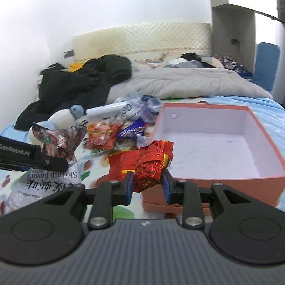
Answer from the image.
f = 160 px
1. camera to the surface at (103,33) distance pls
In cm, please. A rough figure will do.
168 cm
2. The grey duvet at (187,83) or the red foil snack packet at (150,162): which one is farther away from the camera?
the grey duvet
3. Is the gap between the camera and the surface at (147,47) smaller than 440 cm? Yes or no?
yes
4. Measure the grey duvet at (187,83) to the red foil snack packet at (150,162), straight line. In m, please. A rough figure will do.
0.83 m
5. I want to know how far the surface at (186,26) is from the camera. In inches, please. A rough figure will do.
63 in
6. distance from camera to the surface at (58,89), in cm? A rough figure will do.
77 cm
